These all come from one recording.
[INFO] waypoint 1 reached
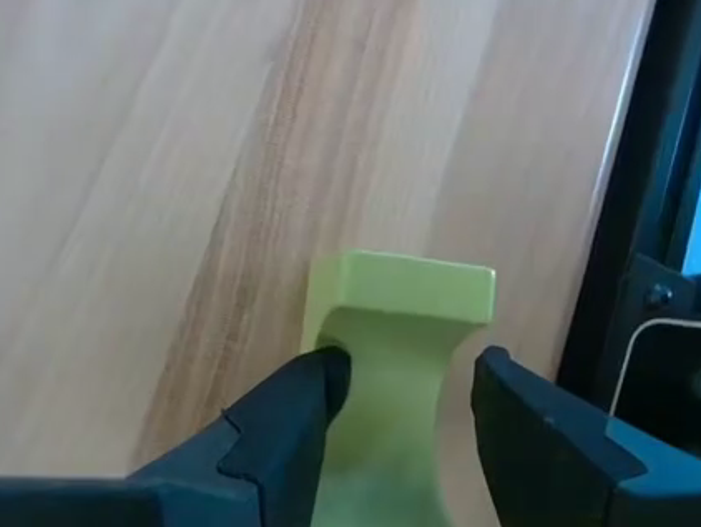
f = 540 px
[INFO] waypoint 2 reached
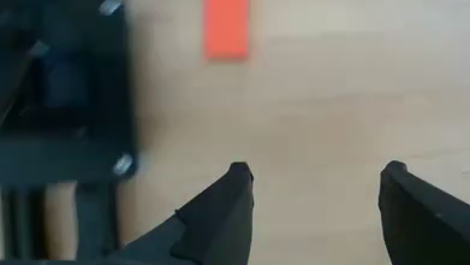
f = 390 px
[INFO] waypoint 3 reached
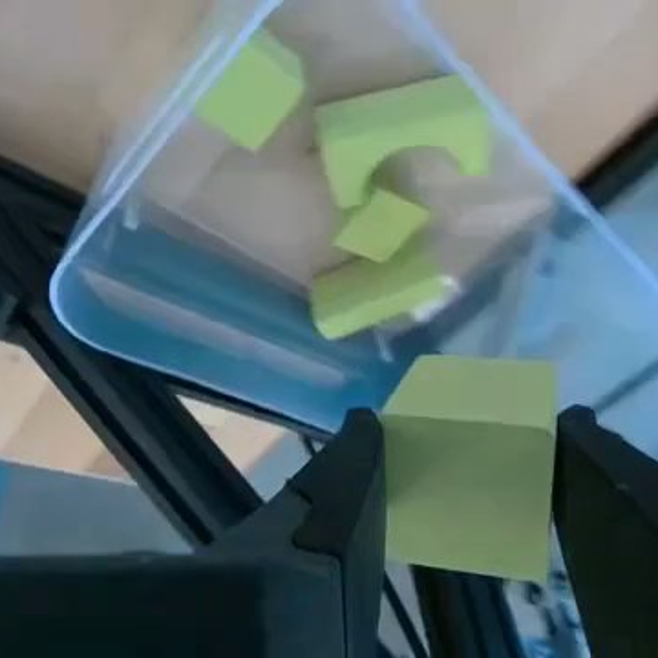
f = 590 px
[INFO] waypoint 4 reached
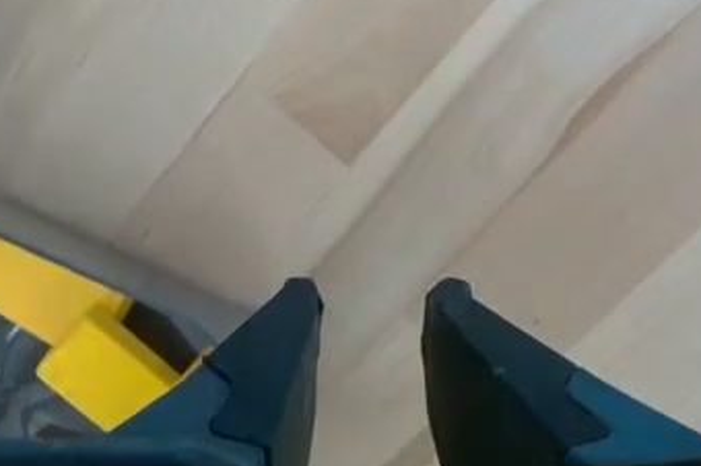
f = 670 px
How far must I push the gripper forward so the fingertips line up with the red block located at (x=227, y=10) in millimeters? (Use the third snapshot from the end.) Roughly 179 mm.
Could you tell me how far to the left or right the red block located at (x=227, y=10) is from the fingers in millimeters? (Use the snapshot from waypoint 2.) My estimate is 41 mm left.
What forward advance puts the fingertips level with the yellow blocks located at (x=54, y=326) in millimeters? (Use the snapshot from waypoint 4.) 95 mm more.
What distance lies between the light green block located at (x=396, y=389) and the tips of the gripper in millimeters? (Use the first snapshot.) 7 mm in a straight line.
